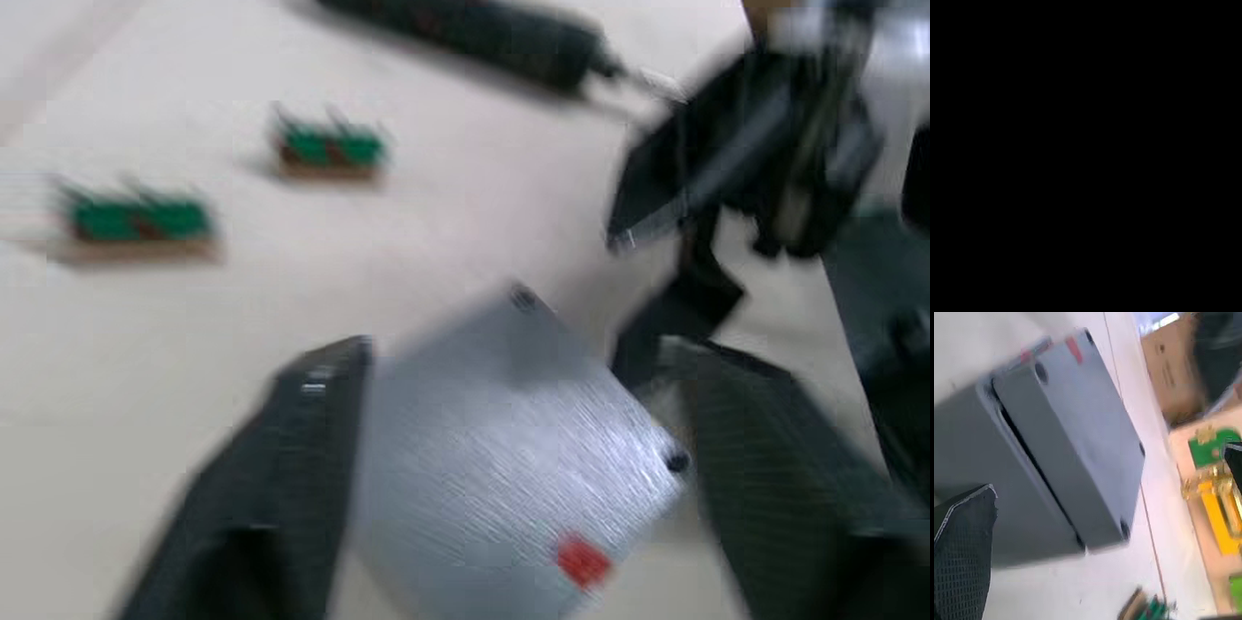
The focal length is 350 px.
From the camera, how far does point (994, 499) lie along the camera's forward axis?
0.338 feet

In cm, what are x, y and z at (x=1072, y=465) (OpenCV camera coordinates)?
(-0.5, 0.0, 10.1)

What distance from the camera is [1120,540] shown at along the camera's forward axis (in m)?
0.110

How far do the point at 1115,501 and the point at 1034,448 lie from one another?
31mm

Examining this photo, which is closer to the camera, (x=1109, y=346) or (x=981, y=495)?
(x=981, y=495)

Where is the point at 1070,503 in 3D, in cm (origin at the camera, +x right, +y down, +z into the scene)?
(-0.5, 1.1, 10.6)

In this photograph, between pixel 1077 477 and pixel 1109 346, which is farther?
pixel 1109 346

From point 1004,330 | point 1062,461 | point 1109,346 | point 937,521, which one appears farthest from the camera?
point 1109,346

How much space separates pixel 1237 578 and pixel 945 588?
0.438 m

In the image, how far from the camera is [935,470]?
0.105 meters

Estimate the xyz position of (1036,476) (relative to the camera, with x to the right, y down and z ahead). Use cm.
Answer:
(-1.5, 0.3, 10.2)

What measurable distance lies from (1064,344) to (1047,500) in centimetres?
5.5

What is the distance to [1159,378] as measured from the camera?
0.548 m

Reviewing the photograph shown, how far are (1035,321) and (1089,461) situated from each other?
0.530 feet

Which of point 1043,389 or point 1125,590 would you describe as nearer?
point 1043,389

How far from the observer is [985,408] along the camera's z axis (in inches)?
3.63

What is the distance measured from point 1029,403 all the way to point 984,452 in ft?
0.066

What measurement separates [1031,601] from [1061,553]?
3.0cm

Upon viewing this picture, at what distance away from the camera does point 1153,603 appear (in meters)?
0.259

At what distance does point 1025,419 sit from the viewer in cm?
9.6

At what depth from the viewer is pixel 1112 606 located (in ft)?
0.656

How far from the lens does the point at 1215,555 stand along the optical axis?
452 mm

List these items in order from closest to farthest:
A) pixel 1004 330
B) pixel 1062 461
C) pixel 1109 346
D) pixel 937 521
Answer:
pixel 937 521 < pixel 1062 461 < pixel 1004 330 < pixel 1109 346
